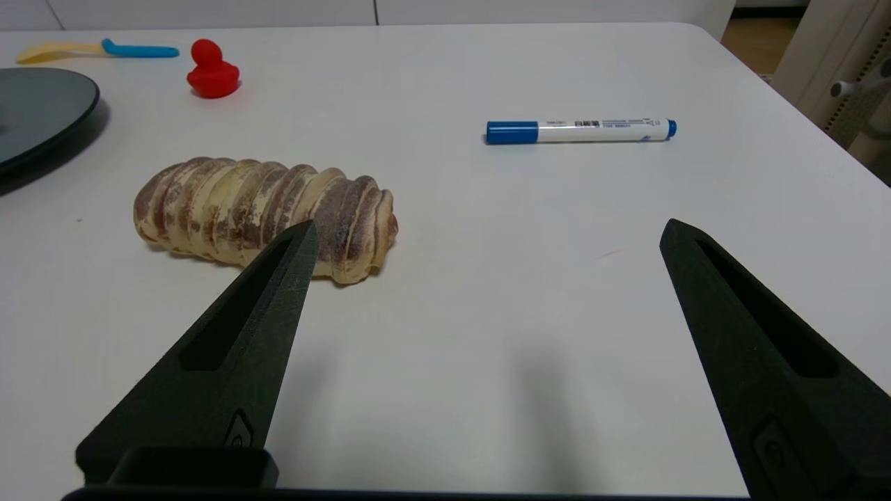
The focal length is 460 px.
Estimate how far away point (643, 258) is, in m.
0.262
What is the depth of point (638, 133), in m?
0.354
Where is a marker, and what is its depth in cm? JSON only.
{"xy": [648, 129], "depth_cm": 35.3}
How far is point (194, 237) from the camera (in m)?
0.247
